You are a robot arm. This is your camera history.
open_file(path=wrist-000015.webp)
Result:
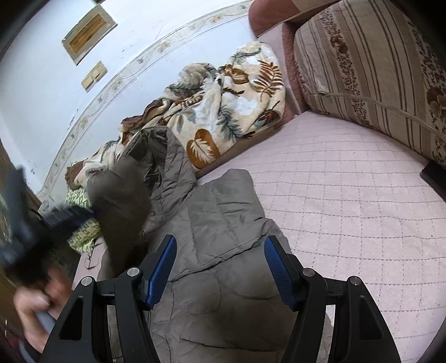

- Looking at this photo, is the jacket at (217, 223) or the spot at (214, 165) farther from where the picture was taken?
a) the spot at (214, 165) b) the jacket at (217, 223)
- a
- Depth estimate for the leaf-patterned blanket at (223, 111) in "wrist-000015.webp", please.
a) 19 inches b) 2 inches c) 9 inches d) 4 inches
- a
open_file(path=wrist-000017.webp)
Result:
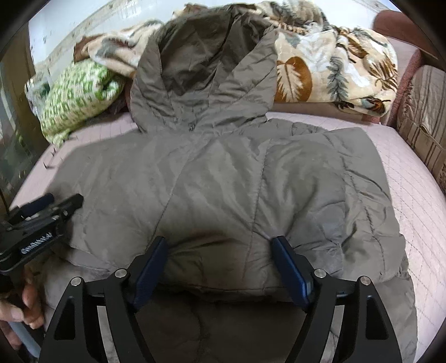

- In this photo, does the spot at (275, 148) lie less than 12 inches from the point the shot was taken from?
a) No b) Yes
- b
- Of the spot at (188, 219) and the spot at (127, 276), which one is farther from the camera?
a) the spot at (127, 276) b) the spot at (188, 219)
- b
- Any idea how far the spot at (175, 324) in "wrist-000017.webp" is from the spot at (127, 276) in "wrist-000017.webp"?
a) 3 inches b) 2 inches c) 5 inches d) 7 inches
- b
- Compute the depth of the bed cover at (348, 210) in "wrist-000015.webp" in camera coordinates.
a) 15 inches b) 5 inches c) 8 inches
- c
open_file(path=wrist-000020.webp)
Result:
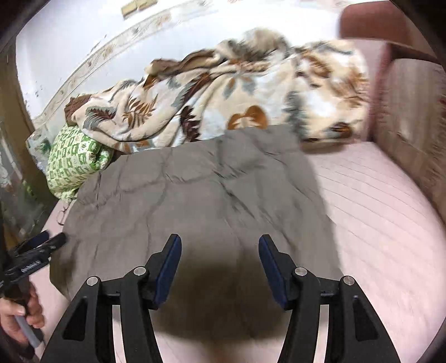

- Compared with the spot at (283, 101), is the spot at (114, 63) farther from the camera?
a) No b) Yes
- b
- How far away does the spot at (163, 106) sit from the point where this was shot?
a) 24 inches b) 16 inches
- b
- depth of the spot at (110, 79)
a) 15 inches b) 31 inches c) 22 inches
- c
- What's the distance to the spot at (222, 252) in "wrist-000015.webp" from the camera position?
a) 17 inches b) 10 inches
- b
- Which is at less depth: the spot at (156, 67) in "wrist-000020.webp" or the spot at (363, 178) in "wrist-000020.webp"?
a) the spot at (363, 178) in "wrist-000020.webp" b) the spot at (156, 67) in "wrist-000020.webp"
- a
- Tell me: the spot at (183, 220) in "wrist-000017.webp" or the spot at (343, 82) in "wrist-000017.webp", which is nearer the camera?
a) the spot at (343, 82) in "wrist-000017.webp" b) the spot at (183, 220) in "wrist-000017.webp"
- b
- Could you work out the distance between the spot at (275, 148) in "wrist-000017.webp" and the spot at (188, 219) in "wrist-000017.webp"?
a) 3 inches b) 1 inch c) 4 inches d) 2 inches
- c
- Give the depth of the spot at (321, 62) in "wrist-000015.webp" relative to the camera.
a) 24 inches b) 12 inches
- b
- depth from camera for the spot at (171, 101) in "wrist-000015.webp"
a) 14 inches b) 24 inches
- b
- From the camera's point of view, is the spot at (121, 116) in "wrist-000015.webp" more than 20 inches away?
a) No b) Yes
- b
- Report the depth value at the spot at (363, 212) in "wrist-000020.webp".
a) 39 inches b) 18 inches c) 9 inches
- c
